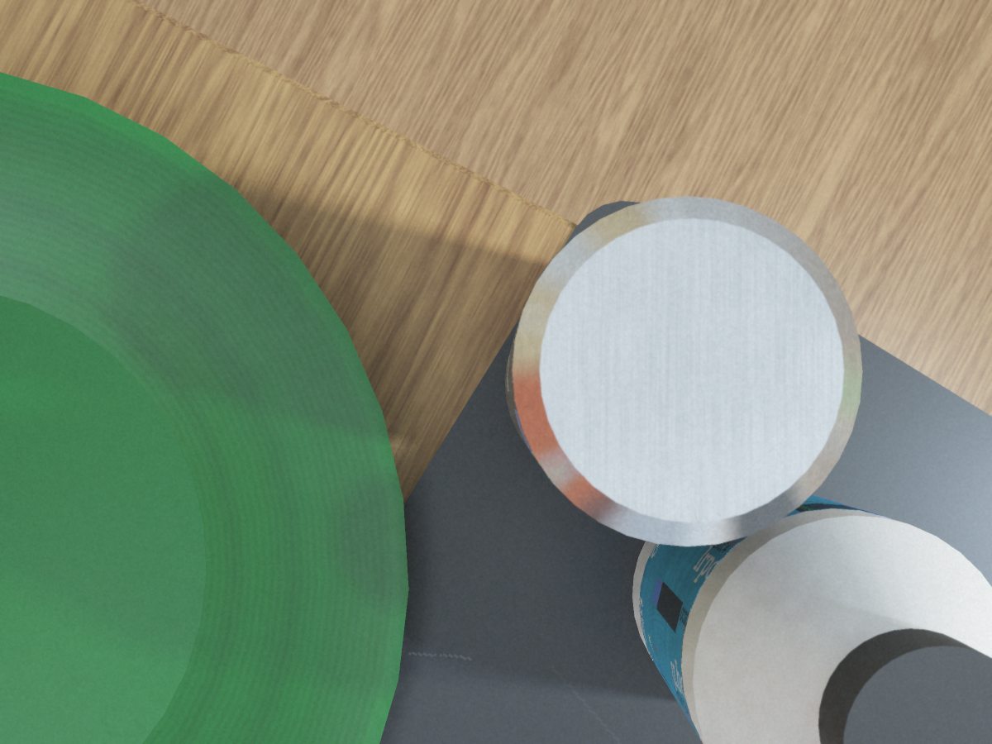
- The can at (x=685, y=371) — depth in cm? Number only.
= 17.0
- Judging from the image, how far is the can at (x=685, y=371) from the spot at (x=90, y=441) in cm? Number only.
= 18.8
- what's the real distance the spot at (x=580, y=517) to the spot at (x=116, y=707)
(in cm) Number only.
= 13.1
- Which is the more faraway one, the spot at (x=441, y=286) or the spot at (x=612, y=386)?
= spot at (x=441, y=286)
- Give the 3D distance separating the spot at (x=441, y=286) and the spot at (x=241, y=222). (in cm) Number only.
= 5.4
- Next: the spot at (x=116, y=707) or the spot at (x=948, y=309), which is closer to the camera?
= spot at (x=116, y=707)
